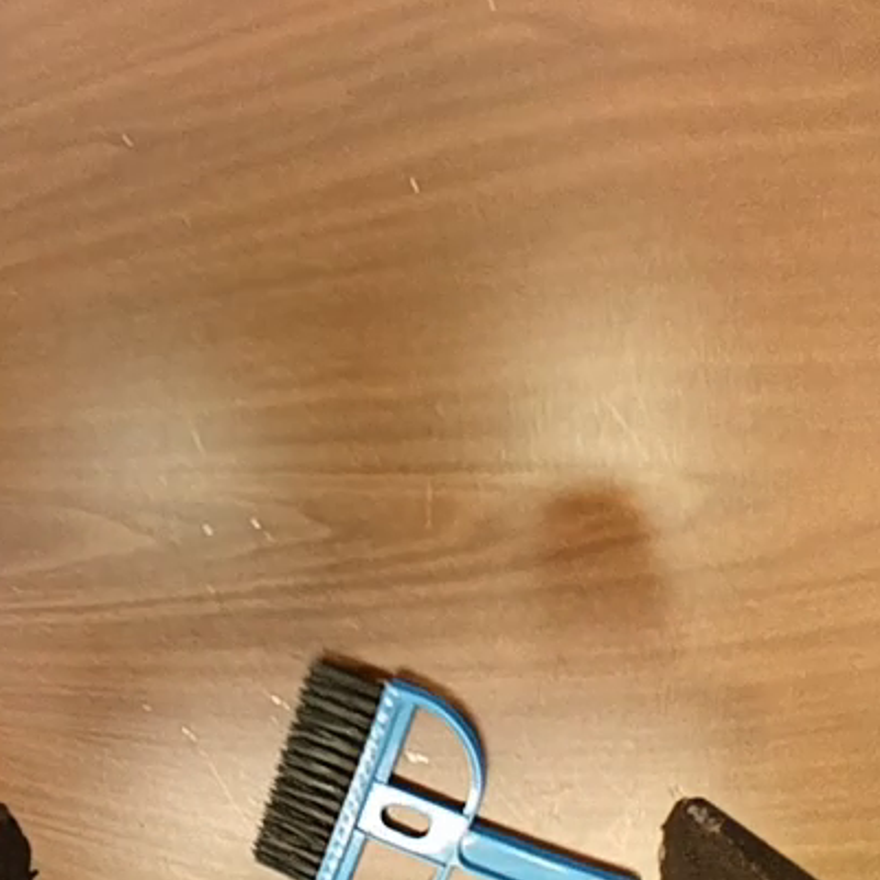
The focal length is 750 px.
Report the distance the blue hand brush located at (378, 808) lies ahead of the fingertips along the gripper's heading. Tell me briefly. 13.3 cm along the approach axis.
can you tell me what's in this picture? a blue hand brush with dark bristles lies on a scuffed wood-grain surface, with dark gripper tips poking in at the bottom corners.
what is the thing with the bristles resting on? it's lying on a brown wood-grain surface.
